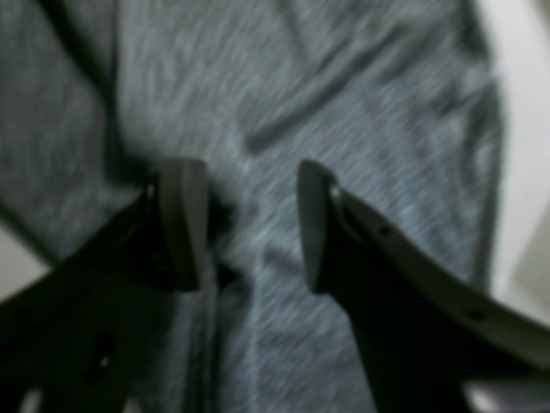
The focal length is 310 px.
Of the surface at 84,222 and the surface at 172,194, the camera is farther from the surface at 84,222.
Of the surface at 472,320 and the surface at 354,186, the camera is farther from the surface at 354,186.
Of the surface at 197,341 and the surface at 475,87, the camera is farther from the surface at 475,87.
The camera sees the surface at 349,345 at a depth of 208 millimetres.
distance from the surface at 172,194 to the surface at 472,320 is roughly 70 millimetres
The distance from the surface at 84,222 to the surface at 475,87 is 302 millimetres.
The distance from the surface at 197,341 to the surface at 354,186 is 141 millimetres.
